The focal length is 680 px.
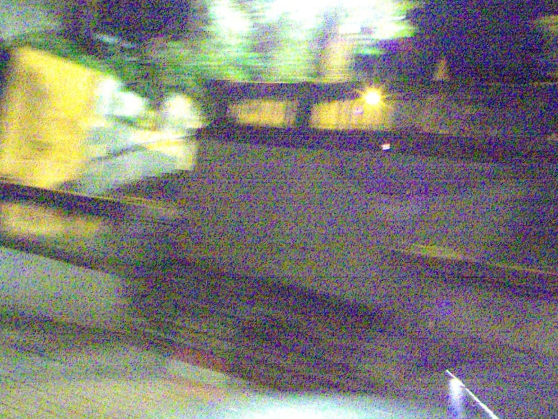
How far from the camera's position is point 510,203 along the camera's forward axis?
30.0ft

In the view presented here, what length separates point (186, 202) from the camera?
44.7ft

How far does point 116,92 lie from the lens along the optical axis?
49.9ft

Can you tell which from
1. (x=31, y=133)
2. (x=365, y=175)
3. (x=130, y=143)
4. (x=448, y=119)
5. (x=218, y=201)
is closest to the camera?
(x=448, y=119)

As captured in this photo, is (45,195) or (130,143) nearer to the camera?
(45,195)

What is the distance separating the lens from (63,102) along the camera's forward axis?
40.3ft

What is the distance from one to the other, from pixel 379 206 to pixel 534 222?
257 cm

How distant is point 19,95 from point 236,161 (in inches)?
138

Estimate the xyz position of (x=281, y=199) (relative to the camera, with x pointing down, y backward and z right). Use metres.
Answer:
(-0.17, -11.94, 0.08)

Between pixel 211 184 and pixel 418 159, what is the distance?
462cm

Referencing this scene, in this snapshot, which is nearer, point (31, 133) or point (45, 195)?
point (45, 195)

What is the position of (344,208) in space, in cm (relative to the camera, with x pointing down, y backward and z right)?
(-1, -1104, 107)

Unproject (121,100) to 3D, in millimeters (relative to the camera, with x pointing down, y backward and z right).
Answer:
(-2183, -15501, -3220)

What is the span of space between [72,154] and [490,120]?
23.3 feet

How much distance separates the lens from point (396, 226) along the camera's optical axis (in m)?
10.3

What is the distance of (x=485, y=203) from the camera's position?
940 centimetres

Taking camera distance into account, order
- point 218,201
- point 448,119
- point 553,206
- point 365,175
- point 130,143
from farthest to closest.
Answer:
point 130,143, point 218,201, point 365,175, point 448,119, point 553,206

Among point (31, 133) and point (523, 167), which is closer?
point (523, 167)

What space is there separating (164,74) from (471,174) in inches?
377

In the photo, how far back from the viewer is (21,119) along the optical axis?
11824 mm

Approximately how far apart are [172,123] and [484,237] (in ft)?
31.2

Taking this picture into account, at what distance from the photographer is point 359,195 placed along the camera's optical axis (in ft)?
35.7

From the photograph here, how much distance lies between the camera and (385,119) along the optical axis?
10644 mm
